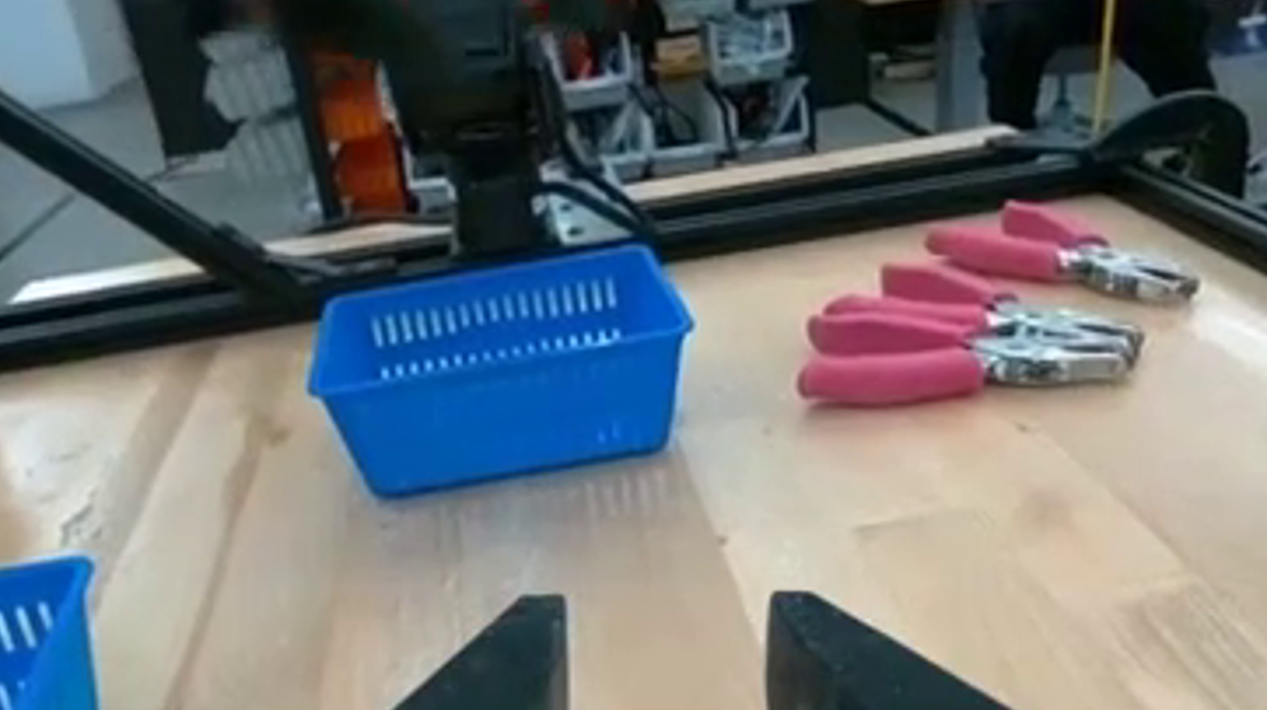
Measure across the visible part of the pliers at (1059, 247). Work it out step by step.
True size ≈ 12.2 cm
Opposite edges: (941, 228), (1189, 269)
Apparent size = √((1189 − 941)² + (269 − 228)²) = 251 px
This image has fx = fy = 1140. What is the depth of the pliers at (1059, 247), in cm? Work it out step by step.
Distance from the camera = focal length × true size ÷ apparent size = 1140 × 12.2 ÷ 251 = 55.4 cm
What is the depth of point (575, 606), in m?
0.387
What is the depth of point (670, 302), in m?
0.455
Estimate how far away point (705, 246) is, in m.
0.677
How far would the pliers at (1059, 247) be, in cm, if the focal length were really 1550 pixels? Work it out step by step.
Distance from the camera = focal length × true size ÷ apparent size = 1550 × 12.2 ÷ 251 = 75.3 cm
